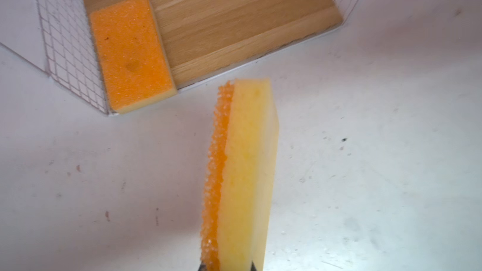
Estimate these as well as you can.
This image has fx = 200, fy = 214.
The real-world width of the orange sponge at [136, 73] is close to 3 inches.
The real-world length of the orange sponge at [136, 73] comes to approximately 5 inches.
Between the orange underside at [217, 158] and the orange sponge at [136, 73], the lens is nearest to the orange underside.
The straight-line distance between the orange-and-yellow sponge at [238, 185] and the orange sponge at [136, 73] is 8 inches.
